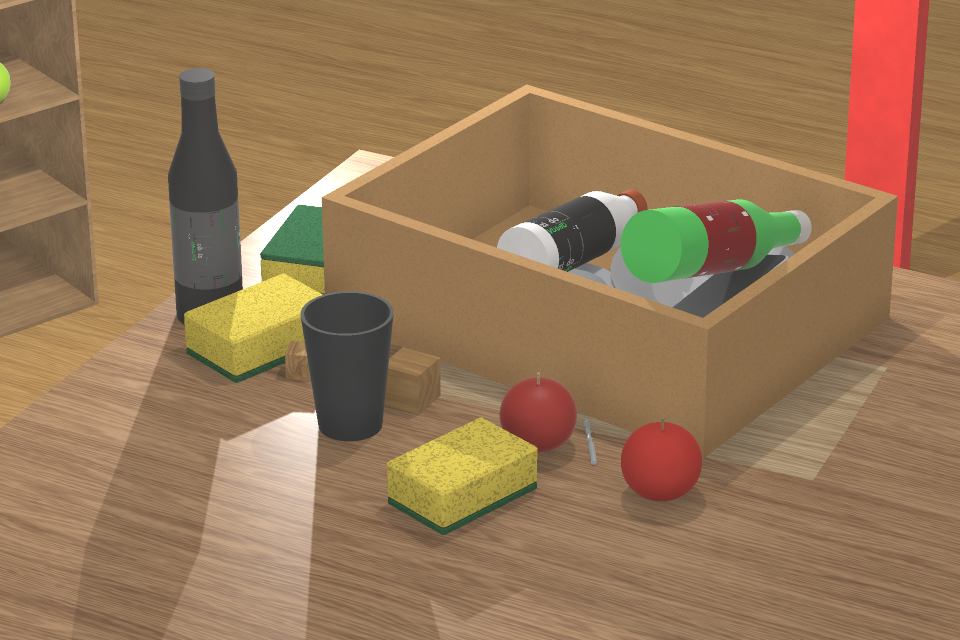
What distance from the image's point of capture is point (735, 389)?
7.757 feet

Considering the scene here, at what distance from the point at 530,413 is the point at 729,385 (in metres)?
0.166

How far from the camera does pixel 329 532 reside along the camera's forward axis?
7.414ft

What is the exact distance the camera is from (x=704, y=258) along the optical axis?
2.376 m

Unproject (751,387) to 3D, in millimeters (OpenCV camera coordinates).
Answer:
(224, 56, 2387)

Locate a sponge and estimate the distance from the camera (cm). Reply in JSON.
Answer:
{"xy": [462, 475], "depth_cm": 225.9}

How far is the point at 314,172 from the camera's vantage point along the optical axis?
453.2 centimetres

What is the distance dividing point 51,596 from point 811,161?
8.406 ft

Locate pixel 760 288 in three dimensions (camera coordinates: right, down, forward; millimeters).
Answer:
(229, -26, 2357)

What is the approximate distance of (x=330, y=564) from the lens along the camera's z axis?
222.0 centimetres

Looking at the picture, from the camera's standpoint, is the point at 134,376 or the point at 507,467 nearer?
the point at 507,467

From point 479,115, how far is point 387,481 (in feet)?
1.619

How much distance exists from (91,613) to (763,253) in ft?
2.181

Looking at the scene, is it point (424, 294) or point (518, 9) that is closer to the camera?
point (424, 294)

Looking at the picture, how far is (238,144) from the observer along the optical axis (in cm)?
462.4

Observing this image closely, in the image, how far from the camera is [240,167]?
4549 millimetres

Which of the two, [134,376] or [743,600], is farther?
[134,376]

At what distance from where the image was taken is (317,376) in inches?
92.79
